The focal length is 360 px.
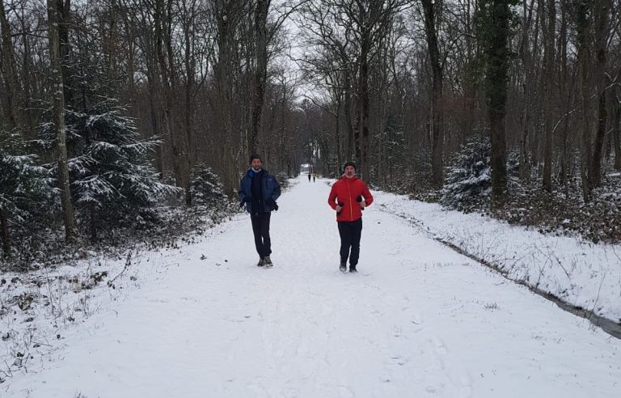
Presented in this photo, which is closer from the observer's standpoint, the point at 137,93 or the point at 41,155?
the point at 41,155

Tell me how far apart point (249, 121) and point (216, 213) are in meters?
11.3

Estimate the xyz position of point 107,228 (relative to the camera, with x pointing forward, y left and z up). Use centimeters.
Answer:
(1234, 699, -101)

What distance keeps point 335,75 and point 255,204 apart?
27.8 metres

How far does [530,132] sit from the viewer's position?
2961 centimetres

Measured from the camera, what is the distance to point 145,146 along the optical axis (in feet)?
39.6

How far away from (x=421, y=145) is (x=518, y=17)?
33.7 m

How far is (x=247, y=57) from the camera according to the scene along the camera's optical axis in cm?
2106

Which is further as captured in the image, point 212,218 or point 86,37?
point 212,218

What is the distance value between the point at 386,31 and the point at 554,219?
18.4 meters

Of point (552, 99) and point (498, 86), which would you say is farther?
point (552, 99)

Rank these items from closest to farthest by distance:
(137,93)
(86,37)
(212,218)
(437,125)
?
(86,37), (212,218), (437,125), (137,93)

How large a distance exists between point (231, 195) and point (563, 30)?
58.6 feet

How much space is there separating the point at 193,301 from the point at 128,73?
1990cm

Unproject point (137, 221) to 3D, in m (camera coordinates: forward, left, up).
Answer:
(12.57, 6.04, -0.78)

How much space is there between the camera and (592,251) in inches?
279

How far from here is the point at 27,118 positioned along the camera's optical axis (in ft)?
56.6

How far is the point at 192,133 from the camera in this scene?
30.9m

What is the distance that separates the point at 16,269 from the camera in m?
8.13

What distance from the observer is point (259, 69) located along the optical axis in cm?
1892

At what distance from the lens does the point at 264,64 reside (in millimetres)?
19578

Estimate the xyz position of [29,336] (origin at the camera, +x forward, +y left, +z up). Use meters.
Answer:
(4.64, 3.63, -1.78)

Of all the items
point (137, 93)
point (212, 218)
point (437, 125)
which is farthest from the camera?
point (137, 93)
